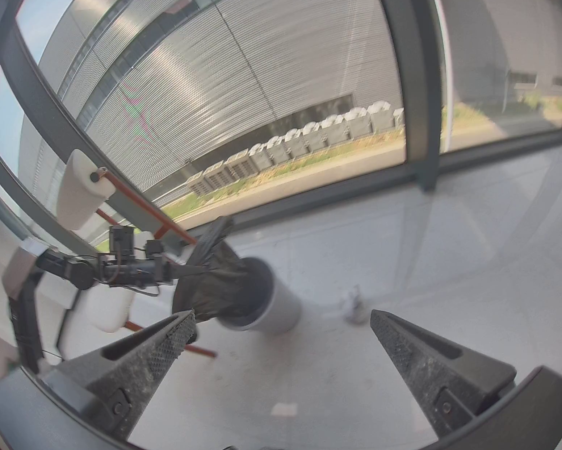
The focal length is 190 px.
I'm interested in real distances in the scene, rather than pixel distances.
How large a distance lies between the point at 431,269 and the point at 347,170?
550 mm

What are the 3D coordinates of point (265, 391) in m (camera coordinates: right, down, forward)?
(-0.053, 0.553, 0.501)

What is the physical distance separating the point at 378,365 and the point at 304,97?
2.998 ft

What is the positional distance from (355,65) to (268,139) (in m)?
0.440

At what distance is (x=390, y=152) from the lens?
740 mm

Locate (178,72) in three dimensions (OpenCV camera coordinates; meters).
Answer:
(-0.381, -0.560, 0.521)

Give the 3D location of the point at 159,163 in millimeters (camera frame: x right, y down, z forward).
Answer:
(-619, -308, 834)

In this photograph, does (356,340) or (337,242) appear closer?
(356,340)

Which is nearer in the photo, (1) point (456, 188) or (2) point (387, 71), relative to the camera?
(2) point (387, 71)

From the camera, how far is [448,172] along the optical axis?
2.231 feet

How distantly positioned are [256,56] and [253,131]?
0.290m

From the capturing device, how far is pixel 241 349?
24.78 inches

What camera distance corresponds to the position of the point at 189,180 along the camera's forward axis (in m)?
0.920

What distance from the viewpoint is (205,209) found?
1.077 m

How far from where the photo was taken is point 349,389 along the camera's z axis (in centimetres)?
41.7

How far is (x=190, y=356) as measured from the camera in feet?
2.247

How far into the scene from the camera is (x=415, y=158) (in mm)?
658

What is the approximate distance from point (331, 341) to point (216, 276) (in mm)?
410

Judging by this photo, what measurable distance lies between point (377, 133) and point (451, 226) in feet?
1.552

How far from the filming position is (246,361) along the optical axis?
59.3cm

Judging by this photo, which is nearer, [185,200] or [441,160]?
[441,160]

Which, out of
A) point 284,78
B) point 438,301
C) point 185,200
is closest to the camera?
point 438,301

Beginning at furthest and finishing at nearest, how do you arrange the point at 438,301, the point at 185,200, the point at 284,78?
the point at 185,200, the point at 284,78, the point at 438,301
